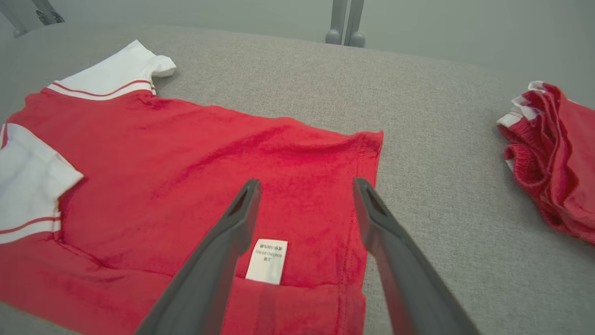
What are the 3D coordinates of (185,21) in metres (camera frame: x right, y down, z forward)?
(-0.348, -0.451, 0.698)

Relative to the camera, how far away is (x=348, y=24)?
616 millimetres

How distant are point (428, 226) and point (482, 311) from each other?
2.86 inches

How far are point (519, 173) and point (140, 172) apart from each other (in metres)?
0.369

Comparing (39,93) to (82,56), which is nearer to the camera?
(39,93)

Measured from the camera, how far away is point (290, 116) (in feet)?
0.877

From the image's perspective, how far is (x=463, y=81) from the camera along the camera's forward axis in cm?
32.1

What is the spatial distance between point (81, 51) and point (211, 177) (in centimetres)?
35.9

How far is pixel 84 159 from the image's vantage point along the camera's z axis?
0.760ft

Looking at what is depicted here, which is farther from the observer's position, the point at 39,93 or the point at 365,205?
the point at 39,93

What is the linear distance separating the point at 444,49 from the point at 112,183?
75.8cm

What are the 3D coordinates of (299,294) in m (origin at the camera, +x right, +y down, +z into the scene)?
(0.001, 0.089, 0.162)

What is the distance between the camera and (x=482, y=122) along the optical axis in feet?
0.896

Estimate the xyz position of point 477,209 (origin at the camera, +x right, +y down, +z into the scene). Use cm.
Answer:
(16.9, 3.9, 21.4)

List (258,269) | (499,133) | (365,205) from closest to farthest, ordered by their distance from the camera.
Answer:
(365,205) → (258,269) → (499,133)

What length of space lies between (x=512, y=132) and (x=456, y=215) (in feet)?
0.433

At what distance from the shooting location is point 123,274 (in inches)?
6.75

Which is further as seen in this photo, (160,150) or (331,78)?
(331,78)

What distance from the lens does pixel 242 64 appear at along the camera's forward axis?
32.5 centimetres

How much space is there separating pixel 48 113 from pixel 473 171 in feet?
1.605

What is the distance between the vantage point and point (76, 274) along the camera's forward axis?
169 mm

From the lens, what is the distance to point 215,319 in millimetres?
62

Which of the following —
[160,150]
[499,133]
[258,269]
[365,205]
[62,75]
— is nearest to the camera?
[365,205]
